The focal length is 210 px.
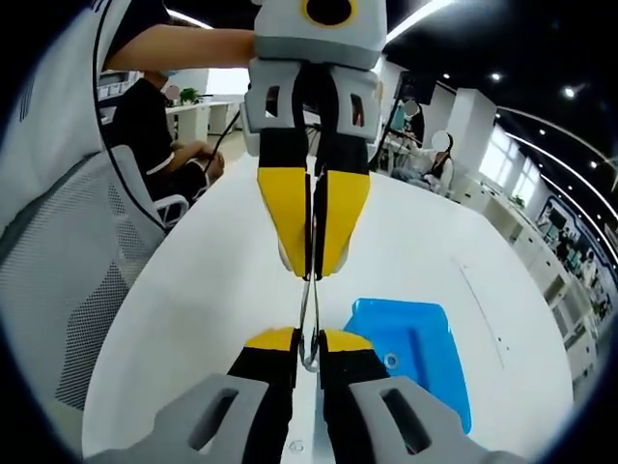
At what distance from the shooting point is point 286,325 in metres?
0.208

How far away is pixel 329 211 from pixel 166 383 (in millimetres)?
208

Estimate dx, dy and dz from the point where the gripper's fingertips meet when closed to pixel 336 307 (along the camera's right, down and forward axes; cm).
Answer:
(2.8, 2.6, 11.5)

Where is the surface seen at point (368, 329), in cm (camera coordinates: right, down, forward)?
(6.7, 10.6, 21.3)

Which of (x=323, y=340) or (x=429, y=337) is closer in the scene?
(x=323, y=340)

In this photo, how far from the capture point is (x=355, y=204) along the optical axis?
0.286 feet

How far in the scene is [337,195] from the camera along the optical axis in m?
0.086

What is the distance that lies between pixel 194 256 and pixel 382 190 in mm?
553

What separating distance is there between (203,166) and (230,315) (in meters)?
0.792

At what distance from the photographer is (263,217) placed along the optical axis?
35.5 centimetres

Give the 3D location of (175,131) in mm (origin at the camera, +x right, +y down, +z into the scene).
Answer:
(-2279, -1769, 2555)

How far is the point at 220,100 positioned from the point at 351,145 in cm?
481.5

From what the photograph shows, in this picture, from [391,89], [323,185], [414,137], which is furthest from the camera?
[391,89]

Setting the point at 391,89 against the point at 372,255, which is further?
the point at 391,89

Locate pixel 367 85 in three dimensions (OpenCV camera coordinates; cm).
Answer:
(3.5, -9.3, 9.7)

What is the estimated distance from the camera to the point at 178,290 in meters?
0.202

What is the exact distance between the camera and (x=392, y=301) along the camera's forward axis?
0.197 metres

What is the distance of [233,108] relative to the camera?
132.37 inches

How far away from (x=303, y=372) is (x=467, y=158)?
14.911 ft

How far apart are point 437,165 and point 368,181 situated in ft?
7.374

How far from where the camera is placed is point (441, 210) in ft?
2.076

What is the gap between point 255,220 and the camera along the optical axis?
1.115 ft

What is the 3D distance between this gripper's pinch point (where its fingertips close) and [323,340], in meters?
0.034

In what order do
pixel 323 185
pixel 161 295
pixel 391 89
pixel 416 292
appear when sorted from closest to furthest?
pixel 323 185 < pixel 161 295 < pixel 416 292 < pixel 391 89

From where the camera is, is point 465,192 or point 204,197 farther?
point 465,192

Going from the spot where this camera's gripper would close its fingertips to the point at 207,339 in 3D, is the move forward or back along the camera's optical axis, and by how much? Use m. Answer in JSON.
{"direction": "forward", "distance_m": 0.044}

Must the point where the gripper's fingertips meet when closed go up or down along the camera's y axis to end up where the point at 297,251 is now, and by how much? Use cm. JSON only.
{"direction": "up", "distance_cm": 5.6}
